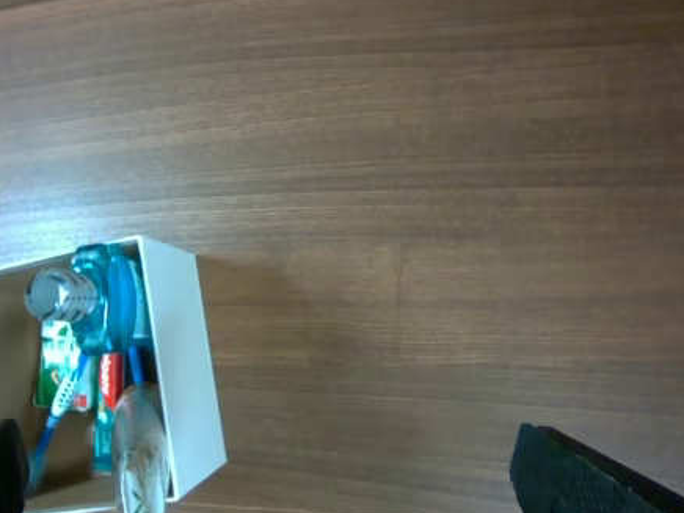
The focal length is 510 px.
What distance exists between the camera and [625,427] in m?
0.401

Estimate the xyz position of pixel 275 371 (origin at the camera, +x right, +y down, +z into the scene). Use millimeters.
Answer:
(-58, 98, 432)

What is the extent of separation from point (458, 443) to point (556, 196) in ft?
0.692

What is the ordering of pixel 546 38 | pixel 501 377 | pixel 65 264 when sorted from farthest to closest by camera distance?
1. pixel 546 38
2. pixel 501 377
3. pixel 65 264

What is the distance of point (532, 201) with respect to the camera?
43.1cm

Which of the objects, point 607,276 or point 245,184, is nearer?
point 607,276

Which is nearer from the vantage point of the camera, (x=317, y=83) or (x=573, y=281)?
(x=573, y=281)

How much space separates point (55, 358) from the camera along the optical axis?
419 mm

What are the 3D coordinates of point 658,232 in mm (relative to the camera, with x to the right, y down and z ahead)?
(240, -18, 418)

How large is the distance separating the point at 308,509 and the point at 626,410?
0.256 meters

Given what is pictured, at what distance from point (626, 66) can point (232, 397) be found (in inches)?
16.74

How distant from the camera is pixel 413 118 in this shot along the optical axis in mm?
452

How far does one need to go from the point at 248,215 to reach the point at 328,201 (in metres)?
0.073

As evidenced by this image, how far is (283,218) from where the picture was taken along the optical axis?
451 millimetres

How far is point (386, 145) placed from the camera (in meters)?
0.451

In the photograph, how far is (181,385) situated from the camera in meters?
0.364

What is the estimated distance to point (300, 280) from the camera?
0.442m

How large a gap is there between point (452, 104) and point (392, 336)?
205 mm

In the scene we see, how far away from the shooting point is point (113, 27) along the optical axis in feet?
1.635

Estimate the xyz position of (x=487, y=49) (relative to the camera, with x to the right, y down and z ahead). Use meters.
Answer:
(0.123, -0.178, 0.453)

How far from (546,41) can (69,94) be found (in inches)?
17.81

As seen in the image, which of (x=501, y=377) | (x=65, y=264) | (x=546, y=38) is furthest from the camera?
(x=546, y=38)
